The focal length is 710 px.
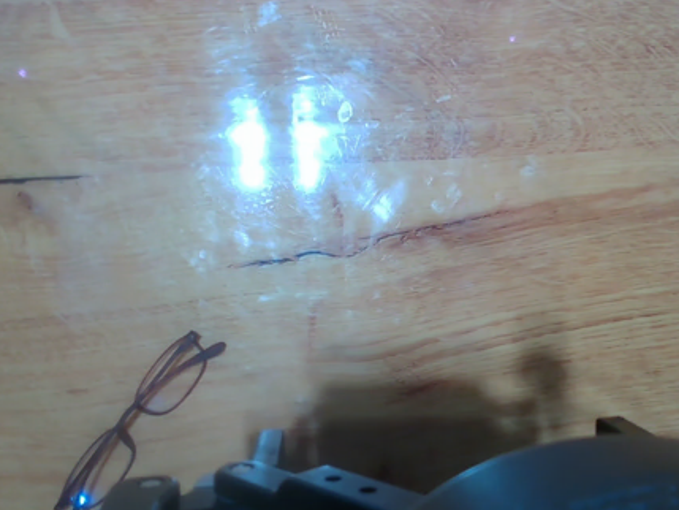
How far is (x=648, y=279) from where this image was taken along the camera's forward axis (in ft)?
1.423

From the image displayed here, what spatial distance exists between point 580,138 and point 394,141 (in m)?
0.109

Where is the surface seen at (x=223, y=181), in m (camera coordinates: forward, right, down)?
(0.424, -0.069, -0.044)

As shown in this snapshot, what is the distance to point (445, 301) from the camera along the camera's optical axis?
16.89 inches

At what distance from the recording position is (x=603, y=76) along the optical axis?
1.414ft

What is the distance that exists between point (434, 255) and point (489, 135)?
0.078m

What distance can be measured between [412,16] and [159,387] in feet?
0.873

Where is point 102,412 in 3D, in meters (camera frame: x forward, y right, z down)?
(0.423, -0.142, 0.094)

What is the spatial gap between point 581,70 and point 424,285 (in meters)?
0.156

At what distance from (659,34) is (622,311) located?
16.4cm

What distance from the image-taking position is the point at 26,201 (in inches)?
16.53

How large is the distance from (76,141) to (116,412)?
16.3 cm

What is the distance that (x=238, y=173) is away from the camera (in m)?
0.424

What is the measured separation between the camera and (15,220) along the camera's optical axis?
0.420m

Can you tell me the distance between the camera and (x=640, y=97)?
0.432 metres

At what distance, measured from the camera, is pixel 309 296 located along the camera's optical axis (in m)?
0.426

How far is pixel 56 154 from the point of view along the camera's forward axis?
0.420 metres

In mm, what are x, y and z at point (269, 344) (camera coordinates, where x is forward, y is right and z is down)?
(426, -42, 54)
